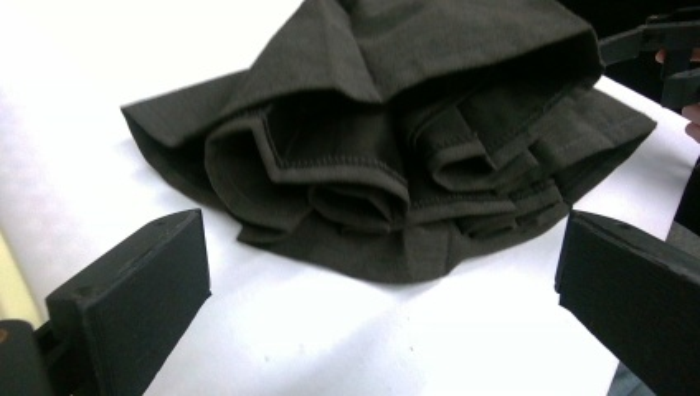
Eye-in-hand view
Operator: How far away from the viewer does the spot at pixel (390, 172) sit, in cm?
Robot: 17.9 centimeters.
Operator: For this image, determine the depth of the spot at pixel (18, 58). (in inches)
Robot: 10.5 inches.
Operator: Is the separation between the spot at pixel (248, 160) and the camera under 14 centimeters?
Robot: No.
